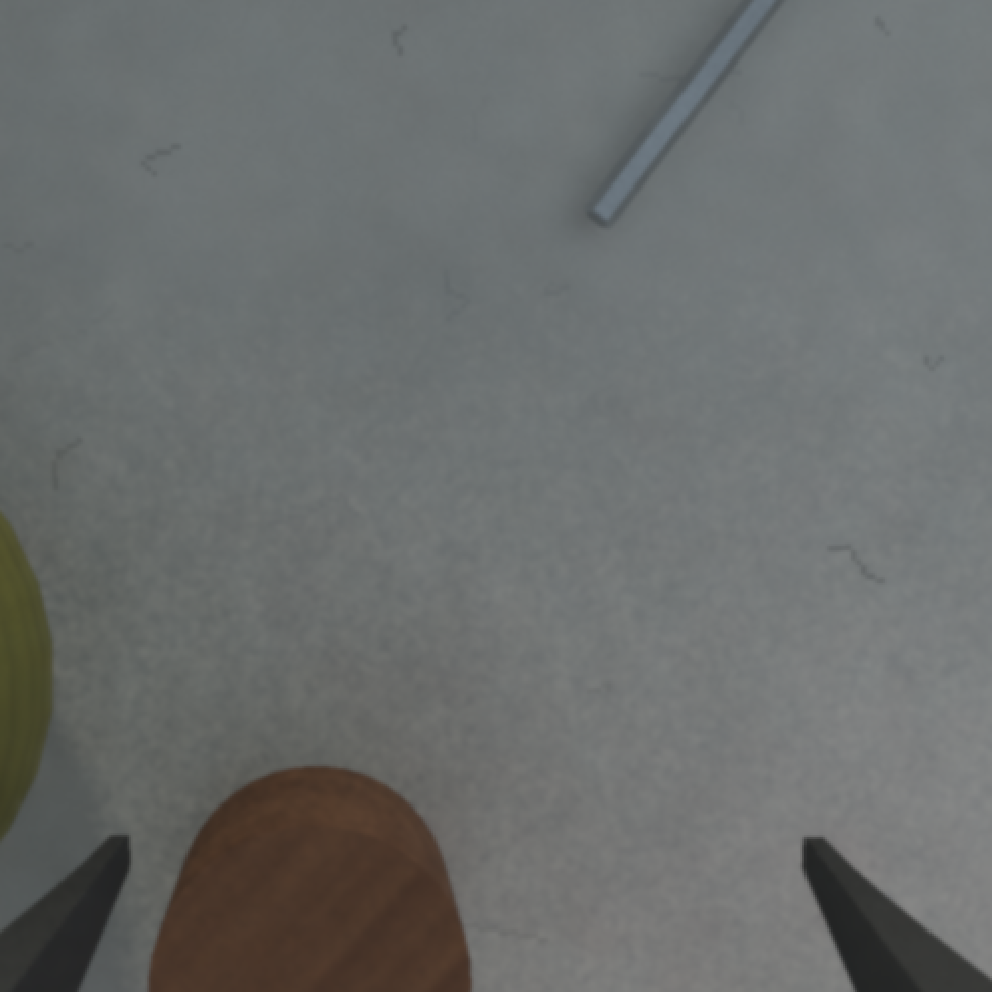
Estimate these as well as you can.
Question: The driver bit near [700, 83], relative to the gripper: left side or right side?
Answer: right

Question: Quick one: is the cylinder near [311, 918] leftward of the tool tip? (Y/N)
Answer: Y

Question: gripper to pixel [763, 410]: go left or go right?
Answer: right

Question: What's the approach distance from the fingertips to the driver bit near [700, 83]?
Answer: about 4.1 centimeters

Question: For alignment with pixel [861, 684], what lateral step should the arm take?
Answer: right by 5.8 centimeters

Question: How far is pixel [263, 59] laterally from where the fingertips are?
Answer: left by 2.8 centimeters

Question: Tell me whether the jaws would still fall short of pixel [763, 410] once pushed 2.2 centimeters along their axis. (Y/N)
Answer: Y

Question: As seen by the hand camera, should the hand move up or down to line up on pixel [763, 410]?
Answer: up

